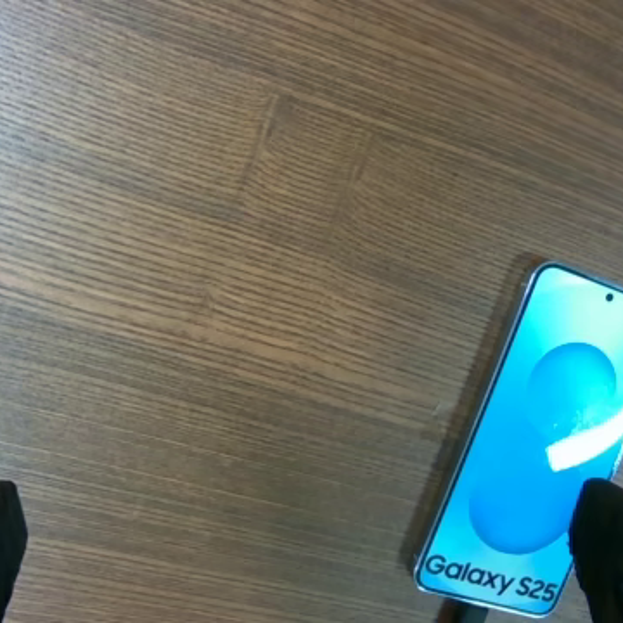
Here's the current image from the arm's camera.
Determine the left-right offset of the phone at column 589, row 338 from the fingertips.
0.12 metres right
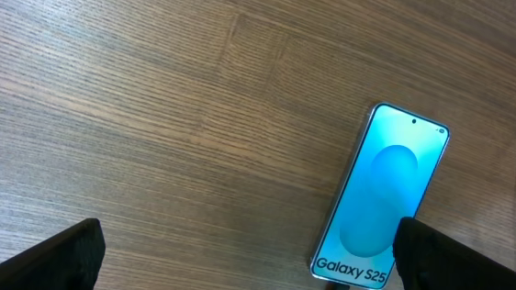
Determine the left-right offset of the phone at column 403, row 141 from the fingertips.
0.12 metres right
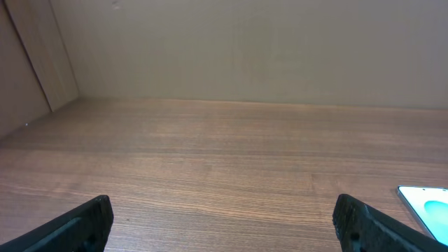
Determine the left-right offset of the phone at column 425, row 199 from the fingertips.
0.28 metres right
